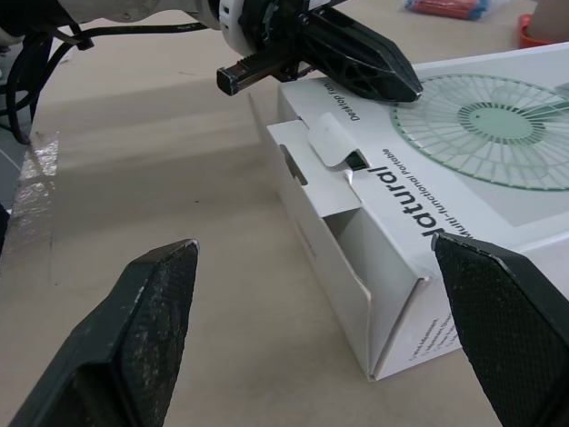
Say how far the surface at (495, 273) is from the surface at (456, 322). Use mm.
I get 22 mm.
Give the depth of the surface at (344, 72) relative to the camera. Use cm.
Around 19.8 cm.
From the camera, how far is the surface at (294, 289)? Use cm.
It's roughly 20.9 cm from the lens.
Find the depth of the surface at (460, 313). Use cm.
8.6 cm.
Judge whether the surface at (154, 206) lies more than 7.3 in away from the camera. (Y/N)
Y
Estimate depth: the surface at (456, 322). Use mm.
About 88 mm from the camera.
